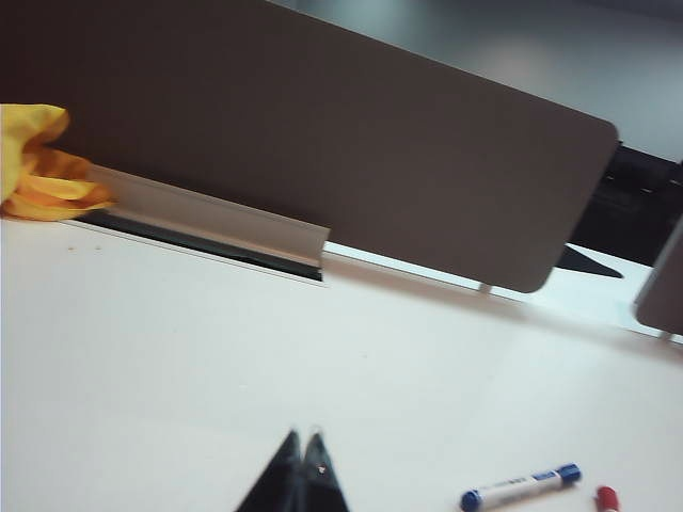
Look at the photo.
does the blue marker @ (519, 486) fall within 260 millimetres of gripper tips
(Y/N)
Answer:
N
